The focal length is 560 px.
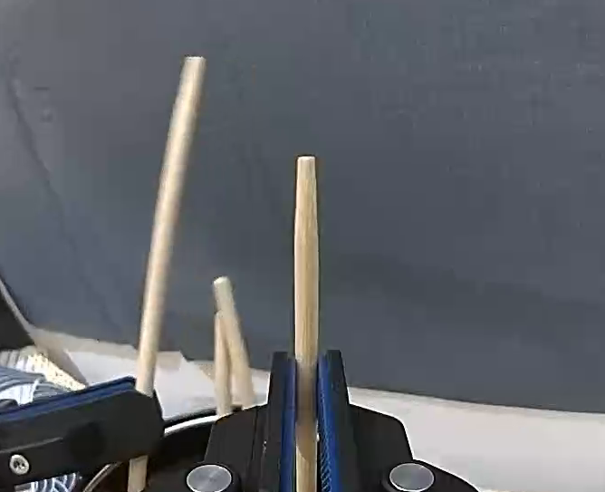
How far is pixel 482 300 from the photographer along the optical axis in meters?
0.273

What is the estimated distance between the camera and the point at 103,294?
429 millimetres

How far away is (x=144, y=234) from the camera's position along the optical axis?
1.167ft

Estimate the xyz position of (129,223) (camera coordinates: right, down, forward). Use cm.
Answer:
(-11.5, -1.5, 35.7)

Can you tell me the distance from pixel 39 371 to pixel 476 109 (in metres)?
0.457

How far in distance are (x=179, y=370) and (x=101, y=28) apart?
0.279 m

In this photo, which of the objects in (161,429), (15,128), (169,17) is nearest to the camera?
(161,429)

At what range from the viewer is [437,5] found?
0.640ft

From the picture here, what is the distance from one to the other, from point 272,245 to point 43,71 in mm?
178

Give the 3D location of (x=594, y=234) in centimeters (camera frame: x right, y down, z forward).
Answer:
(13.0, -0.5, 22.4)

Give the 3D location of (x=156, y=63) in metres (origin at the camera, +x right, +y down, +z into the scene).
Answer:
(-0.074, -0.092, 0.266)

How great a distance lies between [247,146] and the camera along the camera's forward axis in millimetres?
276

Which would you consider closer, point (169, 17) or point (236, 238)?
point (169, 17)

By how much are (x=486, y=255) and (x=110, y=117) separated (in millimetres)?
219

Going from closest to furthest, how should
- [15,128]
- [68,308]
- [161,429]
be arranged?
[161,429], [15,128], [68,308]

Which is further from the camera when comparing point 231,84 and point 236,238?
point 236,238

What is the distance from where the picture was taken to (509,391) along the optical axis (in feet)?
1.010

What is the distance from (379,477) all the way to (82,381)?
507 mm

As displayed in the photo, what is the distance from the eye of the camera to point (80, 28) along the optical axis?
272 millimetres

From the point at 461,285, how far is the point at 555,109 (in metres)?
0.106

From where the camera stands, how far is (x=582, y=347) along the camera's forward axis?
264mm

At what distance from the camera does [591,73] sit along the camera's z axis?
0.185 m
